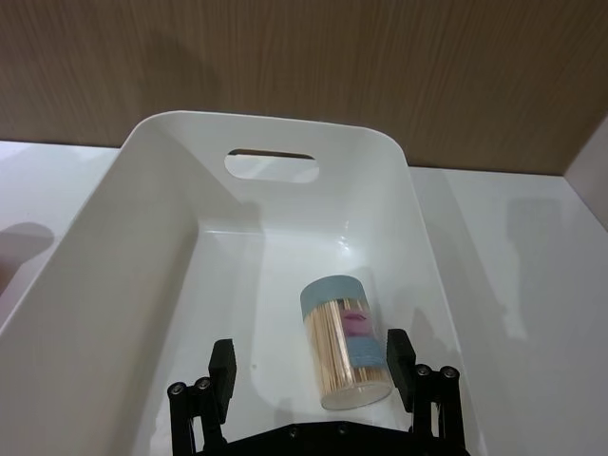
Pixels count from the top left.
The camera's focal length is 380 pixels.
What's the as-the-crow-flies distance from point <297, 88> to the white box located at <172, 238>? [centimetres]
20.6 cm
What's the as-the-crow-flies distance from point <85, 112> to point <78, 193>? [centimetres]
9.7 cm
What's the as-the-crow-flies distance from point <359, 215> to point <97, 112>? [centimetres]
31.5 cm
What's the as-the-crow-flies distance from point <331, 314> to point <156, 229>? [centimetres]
15.3 cm
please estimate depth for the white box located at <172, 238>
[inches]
12.8 in
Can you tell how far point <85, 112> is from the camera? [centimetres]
41.6 cm
